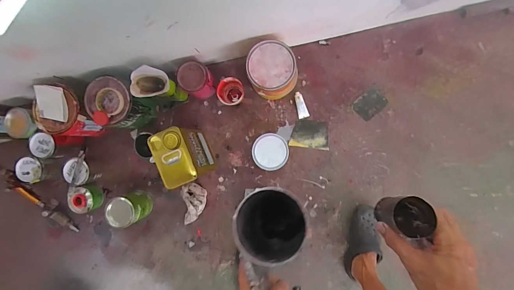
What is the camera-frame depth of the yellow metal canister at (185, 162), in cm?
91.1
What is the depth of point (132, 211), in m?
0.943
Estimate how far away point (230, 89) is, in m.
0.936
